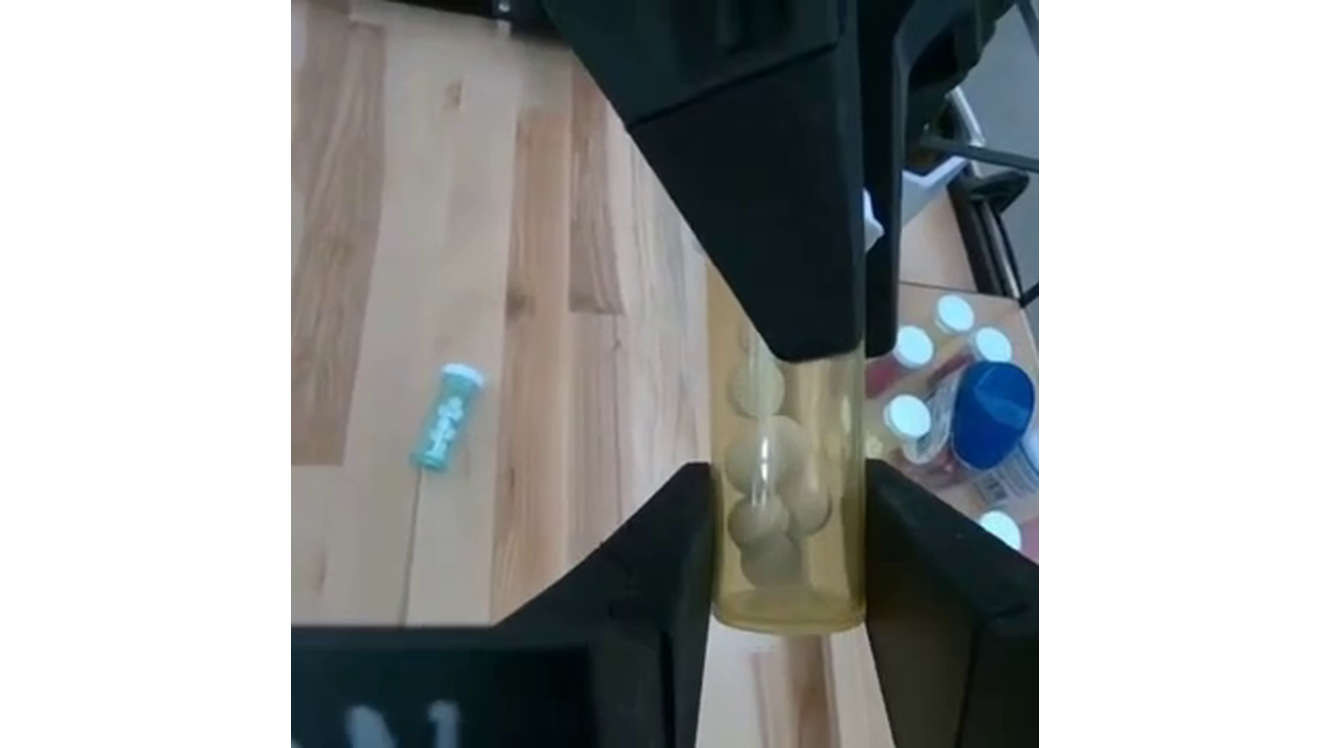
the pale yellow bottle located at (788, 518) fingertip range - 0.6 in
